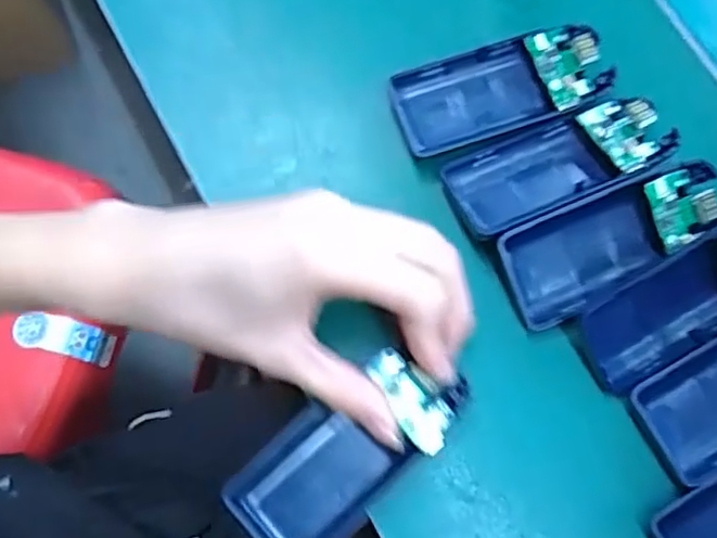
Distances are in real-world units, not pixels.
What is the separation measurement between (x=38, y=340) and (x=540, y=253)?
45.9cm

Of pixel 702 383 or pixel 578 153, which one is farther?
pixel 578 153

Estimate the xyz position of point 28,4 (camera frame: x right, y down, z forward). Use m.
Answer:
(-0.527, -0.424, 1.162)

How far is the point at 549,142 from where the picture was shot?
321 millimetres

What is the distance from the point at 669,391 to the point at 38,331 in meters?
0.501

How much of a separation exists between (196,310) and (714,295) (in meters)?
0.220

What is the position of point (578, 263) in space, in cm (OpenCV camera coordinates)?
(9.8, -0.3, 30.2)

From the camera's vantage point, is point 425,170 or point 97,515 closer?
point 425,170

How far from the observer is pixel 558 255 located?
30.0cm

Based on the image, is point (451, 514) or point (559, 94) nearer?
point (451, 514)

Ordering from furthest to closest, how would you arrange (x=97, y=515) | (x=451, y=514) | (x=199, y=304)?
1. (x=97, y=515)
2. (x=451, y=514)
3. (x=199, y=304)

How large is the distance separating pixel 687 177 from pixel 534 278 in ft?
0.261

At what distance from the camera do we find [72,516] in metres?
0.407

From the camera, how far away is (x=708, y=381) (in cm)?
28.6

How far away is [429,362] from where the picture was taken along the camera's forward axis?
26.6cm

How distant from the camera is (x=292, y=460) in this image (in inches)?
11.09

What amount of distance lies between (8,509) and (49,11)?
39.26 inches

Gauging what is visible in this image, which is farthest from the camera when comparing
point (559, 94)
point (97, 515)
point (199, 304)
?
point (97, 515)

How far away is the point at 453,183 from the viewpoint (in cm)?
31.4

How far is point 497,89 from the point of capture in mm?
336

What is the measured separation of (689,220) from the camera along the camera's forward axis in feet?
0.971

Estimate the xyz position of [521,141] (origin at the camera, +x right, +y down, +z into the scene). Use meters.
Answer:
(0.077, -0.060, 0.321)

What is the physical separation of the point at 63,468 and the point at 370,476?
0.237 m
